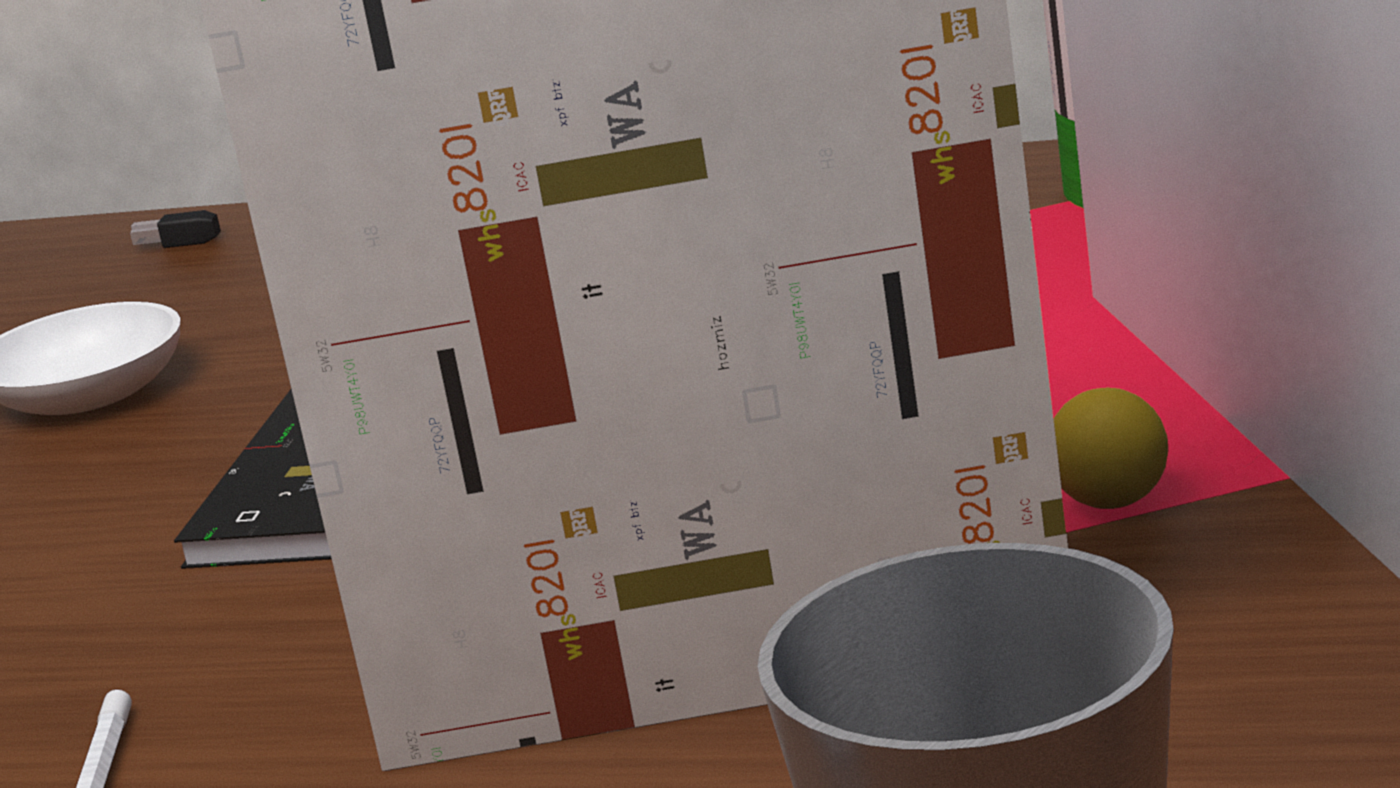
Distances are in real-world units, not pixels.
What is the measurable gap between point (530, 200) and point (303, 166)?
0.062m

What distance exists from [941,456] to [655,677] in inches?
4.23

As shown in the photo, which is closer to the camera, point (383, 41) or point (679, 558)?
point (383, 41)

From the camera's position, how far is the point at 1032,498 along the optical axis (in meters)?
0.746

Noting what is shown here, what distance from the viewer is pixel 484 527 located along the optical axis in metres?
0.737

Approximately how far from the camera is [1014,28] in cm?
145.6

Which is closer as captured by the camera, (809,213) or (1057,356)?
(809,213)

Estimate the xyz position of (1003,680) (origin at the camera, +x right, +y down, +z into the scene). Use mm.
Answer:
(71, 67, 598)

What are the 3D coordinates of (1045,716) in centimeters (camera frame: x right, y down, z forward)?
(8.0, 7.5, 59.7)

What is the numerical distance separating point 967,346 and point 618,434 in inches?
4.00

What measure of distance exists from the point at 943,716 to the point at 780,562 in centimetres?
15.2

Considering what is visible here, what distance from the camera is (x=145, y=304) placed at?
112.0 cm

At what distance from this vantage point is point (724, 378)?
725mm

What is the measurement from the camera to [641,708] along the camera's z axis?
0.763m

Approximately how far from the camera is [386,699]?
75.5cm

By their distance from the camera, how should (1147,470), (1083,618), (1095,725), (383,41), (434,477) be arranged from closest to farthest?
(1095,725), (1083,618), (383,41), (434,477), (1147,470)

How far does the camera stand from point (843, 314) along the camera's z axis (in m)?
0.720

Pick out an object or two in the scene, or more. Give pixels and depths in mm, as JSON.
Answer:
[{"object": "ball", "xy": [1109, 448], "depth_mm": 825}]
